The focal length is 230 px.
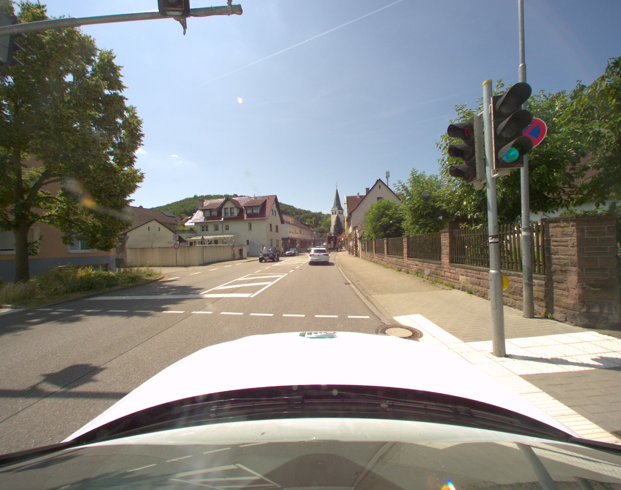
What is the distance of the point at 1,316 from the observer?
5.33 m

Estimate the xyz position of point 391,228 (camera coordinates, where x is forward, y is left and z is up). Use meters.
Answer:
(18.28, -6.06, 1.19)

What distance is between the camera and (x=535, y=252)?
4.50m

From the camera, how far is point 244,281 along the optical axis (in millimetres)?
10466

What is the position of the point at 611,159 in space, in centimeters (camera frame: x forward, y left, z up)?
(606, -774, 216)

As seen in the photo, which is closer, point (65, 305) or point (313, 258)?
point (65, 305)

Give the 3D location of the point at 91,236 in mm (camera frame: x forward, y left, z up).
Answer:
(12926, 12419, 390)

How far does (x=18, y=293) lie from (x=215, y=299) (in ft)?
18.4

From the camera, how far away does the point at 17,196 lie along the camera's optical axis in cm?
1018

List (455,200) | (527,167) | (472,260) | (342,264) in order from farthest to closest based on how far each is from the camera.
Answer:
(342,264) > (455,200) > (472,260) > (527,167)

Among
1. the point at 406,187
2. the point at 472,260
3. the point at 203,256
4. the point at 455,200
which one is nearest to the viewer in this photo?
the point at 472,260

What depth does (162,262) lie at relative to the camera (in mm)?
24622

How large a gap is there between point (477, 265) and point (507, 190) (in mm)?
2090

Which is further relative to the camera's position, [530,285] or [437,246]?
[437,246]

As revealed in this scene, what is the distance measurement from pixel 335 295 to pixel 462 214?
16.1ft

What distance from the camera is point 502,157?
2.86m

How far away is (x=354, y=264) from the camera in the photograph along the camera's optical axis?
18.5 m

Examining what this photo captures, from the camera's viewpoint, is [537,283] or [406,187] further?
[406,187]

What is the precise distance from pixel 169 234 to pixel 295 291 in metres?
30.0

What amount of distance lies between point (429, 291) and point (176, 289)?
9.01 metres

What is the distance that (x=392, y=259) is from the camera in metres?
13.5

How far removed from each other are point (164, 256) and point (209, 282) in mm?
17820

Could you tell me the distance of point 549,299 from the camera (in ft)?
13.6
